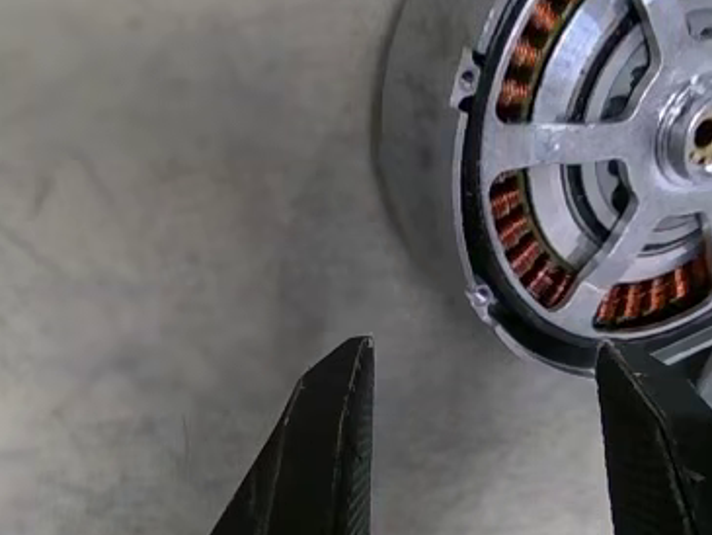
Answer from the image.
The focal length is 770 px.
Distance of the shiny spoked rotor near (681, 137) from the lens? No need to be exact. about 11 cm
Am I right that the spot at pixel (375, 139) is closer to the camera than the spot at pixel (340, 387), or not? Return a boolean. false
Which is at a greater distance from the camera, the spot at pixel (342, 487) or the spot at pixel (494, 248)? the spot at pixel (494, 248)
How far back from the lens is the spot at pixel (184, 2)? No need to be exact. about 9 cm
Depth to the spot at pixel (527, 114), please. No need to be exact. about 10 cm
Give the 3D distance separating the shiny spoked rotor near (681, 137) and the spot at pixel (342, 487). No need to be exact. about 7 cm
